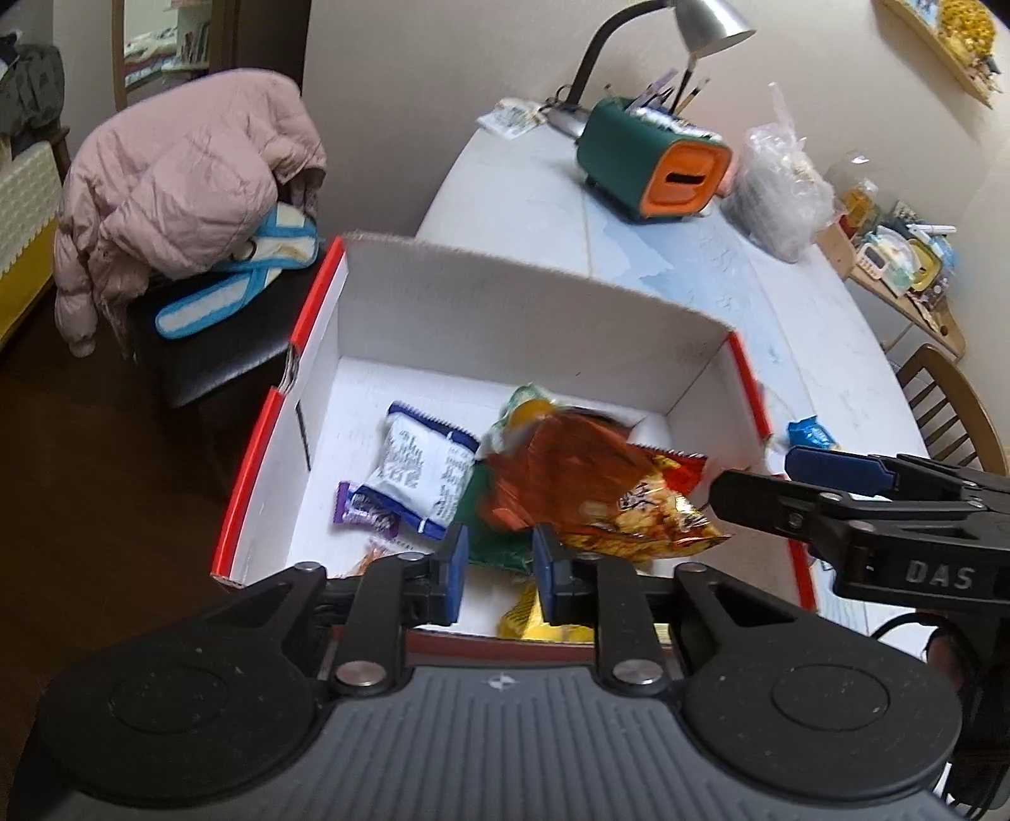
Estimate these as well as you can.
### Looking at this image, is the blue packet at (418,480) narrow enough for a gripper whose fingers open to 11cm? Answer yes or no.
yes

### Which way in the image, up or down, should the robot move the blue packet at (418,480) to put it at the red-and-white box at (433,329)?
up

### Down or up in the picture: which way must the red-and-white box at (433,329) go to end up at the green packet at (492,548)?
down

